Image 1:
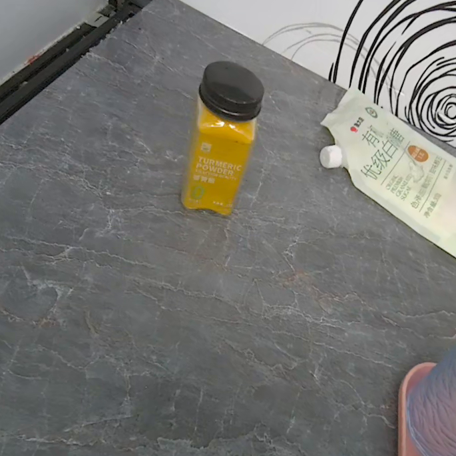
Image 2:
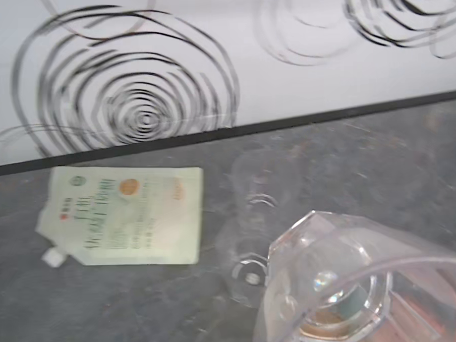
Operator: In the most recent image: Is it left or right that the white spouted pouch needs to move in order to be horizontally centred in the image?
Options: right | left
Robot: right
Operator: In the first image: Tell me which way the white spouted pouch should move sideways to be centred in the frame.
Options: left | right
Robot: left
